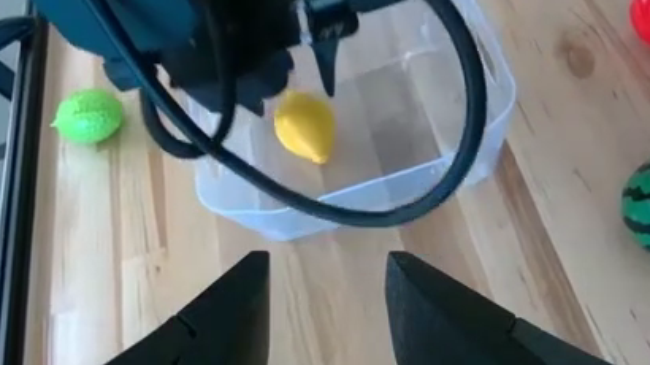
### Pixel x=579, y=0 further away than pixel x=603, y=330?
Yes.

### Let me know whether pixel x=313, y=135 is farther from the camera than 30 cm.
Yes.

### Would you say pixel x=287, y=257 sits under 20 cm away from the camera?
No.

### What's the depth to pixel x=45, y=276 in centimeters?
41.2

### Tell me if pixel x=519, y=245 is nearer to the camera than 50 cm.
Yes.

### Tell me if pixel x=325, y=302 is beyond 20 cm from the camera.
Yes.

